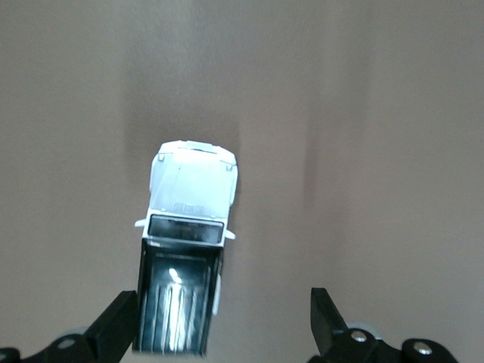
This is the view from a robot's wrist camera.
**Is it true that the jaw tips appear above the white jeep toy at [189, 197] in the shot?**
no

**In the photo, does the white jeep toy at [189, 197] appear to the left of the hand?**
yes

